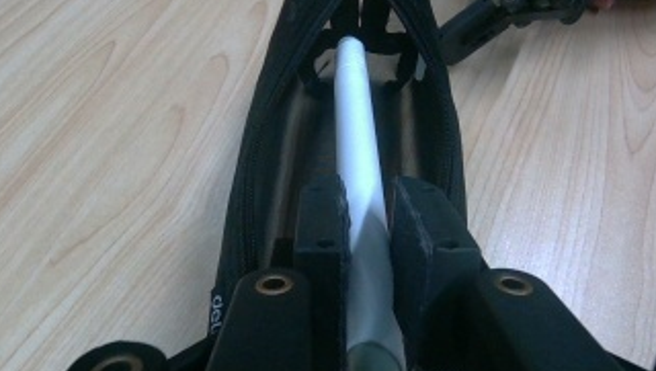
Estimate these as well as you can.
[request] What is the distance between the camera and the point at (183,193)?
[reply] 21.0 centimetres
[request] Give the 3D distance separating the white pen @ (361,175) and the point at (577,126).
[reply] 16.0 centimetres
[request] Less than 40 centimetres between the lens and the point at (15,13)? Reply YES or NO.
[reply] YES
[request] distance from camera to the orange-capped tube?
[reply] No orange-capped tube in view
